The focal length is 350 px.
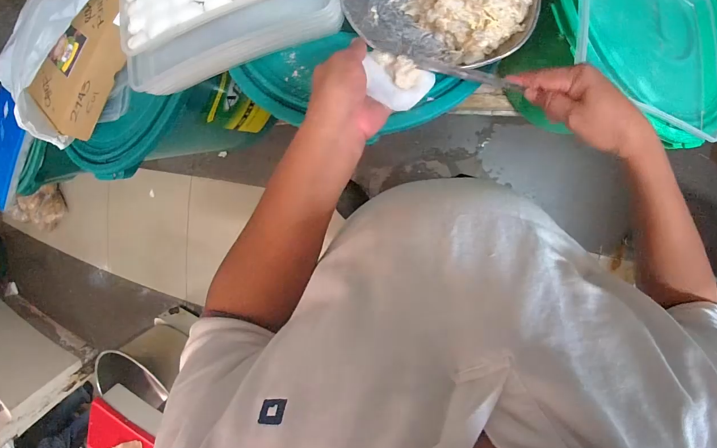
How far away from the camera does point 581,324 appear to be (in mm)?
176

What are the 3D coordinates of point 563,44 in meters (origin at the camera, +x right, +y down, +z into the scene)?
(0.297, -0.277, 0.406)

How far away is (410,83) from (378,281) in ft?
0.758

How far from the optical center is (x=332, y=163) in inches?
12.30

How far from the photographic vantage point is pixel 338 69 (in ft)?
0.979

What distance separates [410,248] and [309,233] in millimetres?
103

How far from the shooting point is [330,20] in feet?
1.251

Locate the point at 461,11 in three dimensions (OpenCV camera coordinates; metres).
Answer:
(0.118, -0.262, 0.356)

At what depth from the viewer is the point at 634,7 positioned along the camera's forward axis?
0.349 metres

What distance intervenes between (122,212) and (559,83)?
2008mm

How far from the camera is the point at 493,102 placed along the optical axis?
0.912 m

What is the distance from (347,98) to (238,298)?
0.682ft

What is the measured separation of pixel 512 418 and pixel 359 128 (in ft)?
0.872

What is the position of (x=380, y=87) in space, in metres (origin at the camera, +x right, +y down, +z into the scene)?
(0.022, -0.149, 0.361)

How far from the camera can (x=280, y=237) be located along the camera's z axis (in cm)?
30.9

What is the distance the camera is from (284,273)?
12.14 inches

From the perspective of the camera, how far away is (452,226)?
0.876ft
